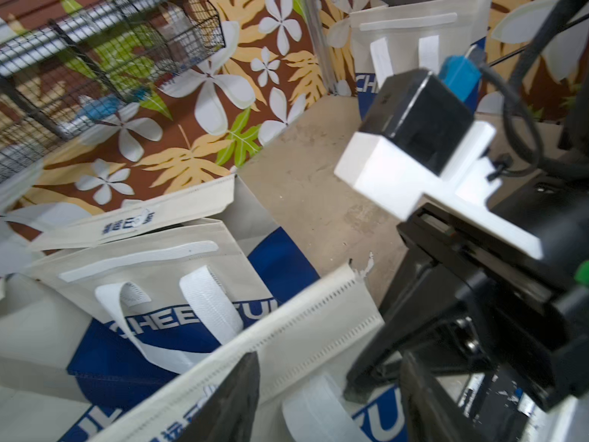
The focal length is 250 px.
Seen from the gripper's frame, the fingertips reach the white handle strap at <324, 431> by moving 0 centimeters left, 6 centimeters down and 1 centimeter forward.
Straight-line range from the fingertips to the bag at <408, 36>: 42 centimeters.
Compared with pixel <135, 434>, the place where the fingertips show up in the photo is higher.
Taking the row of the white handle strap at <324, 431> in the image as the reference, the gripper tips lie above it.
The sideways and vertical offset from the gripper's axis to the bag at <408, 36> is 11 centimeters right and 15 centimeters up.
